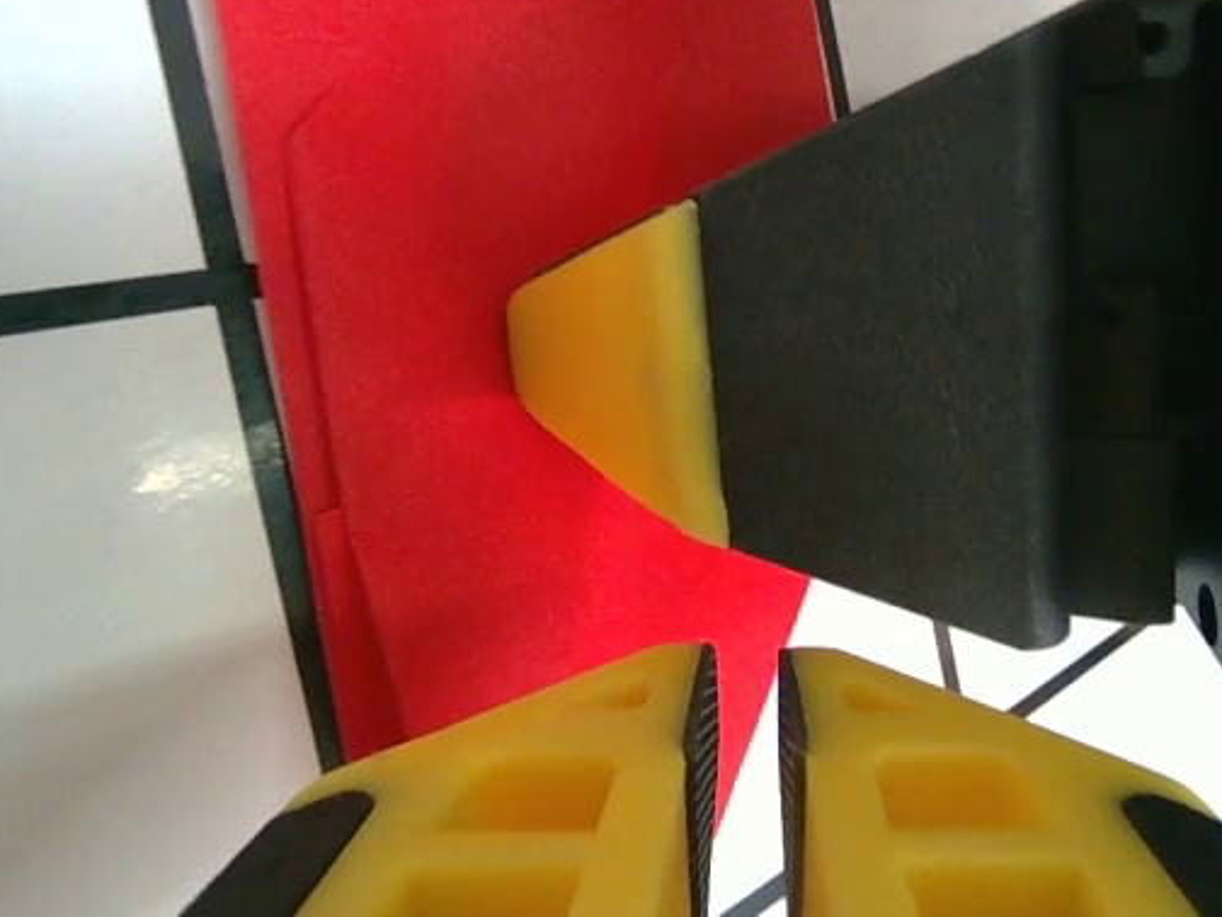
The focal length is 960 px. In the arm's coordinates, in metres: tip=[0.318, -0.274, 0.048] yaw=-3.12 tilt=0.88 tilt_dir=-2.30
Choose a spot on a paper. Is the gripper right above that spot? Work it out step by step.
Paper: pixel (498, 93)
Going straight down, the gripper lands at: (555, 637)
Offset right in the picture ≈ -0.010 m
Offset up in the picture ≈ 0.070 m
Picture right, in the arm's axes = (cos(yaw), sin(yaw)) = (cos(-3.12), sin(-3.12)) = (-1.000, -0.022)
Picture up, in the arm's axes = (-sin(yaw), cos(yaw)) = (0.022, -1.000)
Move = offset right × picture right + offset up × picture up = -0.010 × (-1.000, -0.022) + 0.070 × (0.022, -1.000) = (0.012, -0.070) m
Goal = tip + move = (0.318, -0.274) + (0.012, -0.070) = (0.330, -0.344) m
Length of the move = √(0.012² + (-0.070)²) = 0.071 m
Lined up (within 0.02 m)? 0.071 ≥ 0.02, so no
